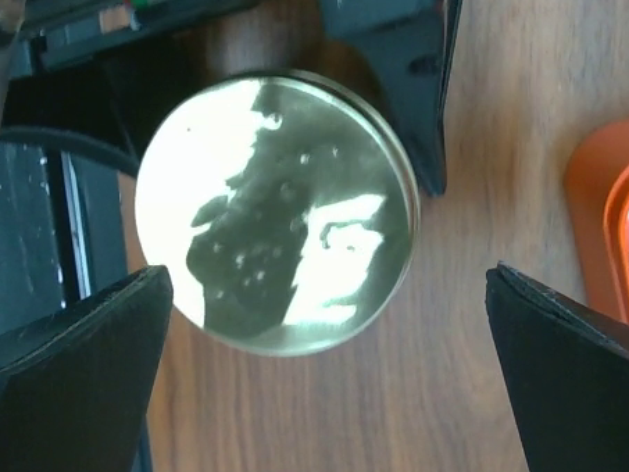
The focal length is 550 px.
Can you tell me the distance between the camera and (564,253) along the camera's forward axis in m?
0.215

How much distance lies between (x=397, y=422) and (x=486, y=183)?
119 millimetres

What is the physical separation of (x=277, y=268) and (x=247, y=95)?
4.9 cm

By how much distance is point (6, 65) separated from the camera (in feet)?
0.254

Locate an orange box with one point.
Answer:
(597,189)

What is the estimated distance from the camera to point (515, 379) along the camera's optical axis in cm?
12.5

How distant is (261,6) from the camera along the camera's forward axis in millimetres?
211

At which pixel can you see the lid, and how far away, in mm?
[274,213], 154 mm

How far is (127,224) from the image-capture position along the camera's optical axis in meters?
0.257

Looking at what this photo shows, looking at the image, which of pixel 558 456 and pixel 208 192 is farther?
pixel 208 192

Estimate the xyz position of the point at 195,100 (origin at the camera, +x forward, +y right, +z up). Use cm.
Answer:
(15.1, -3.3, 3.8)

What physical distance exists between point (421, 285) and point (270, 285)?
0.307ft

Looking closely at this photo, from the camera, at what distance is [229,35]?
0.218 meters

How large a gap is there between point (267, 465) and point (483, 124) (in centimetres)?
19.7

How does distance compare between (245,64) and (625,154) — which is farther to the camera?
(245,64)

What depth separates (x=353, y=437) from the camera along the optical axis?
0.265 meters

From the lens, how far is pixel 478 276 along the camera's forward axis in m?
0.226

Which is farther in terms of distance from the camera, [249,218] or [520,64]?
[520,64]

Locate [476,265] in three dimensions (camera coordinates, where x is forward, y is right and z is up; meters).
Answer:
(0.225, 0.067, -0.012)
